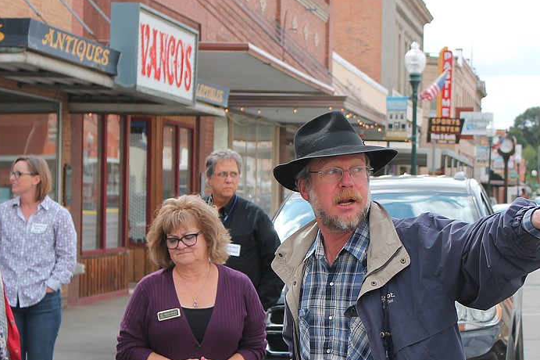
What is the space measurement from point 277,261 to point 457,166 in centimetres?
6208

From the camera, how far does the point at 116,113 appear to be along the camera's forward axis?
14.7 metres

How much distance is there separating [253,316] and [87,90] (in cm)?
948

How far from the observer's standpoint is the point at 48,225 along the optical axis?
7.02 metres

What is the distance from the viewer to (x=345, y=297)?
3278mm

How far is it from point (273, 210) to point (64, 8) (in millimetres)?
13123

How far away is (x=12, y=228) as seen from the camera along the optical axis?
698cm

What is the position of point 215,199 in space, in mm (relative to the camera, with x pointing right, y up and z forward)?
(-330, -116, 6223)

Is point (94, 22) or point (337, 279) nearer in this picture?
point (337, 279)

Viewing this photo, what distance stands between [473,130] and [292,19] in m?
7.15

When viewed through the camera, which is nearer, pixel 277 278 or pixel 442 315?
pixel 442 315

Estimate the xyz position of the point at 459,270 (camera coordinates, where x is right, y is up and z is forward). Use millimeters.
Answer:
(581, -276, 3118)

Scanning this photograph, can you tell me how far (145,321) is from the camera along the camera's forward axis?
15.0 ft

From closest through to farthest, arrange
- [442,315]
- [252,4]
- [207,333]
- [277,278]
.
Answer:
[442,315]
[207,333]
[277,278]
[252,4]

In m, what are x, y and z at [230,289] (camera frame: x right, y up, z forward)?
(-0.18, -0.50, 4.68)

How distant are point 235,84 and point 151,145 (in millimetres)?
2470

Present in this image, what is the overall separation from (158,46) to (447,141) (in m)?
14.9

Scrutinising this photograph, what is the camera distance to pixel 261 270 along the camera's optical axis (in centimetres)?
625

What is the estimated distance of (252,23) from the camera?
2257 centimetres

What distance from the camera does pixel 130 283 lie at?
676 inches

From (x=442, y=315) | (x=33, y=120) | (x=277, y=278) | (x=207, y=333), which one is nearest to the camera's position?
(x=442, y=315)

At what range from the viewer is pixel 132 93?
512 inches

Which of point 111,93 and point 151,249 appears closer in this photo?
point 151,249
